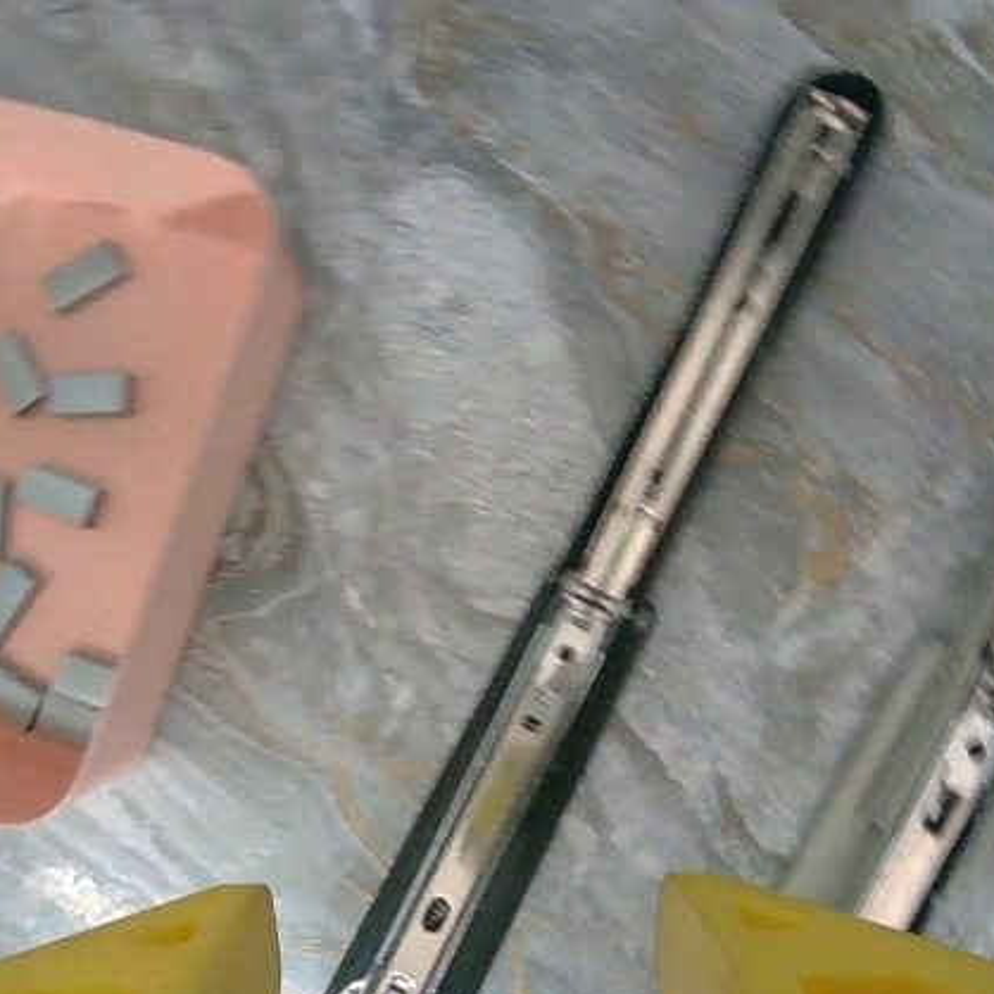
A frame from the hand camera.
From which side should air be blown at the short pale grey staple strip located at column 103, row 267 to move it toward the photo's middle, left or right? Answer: Left
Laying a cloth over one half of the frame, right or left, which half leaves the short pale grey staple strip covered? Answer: Left
